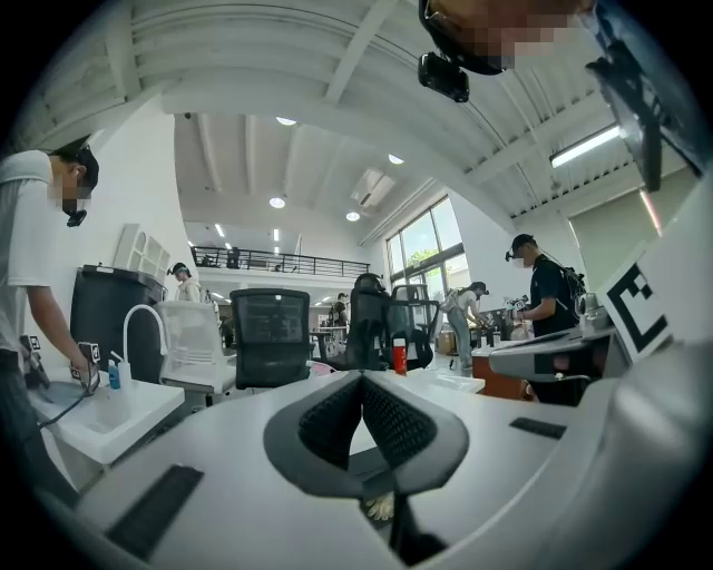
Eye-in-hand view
Let me know the depth of pixel (392, 317). Answer in m. Round it. Leave out the unit.
1.4
Need depth of pixel (256, 272) from the camera. Answer in m. Round it. Leave out the unit.
4.9
How much is the distance from pixel (388, 360) to pixel (256, 272) in m? Round it. Leave out the unit.
5.1
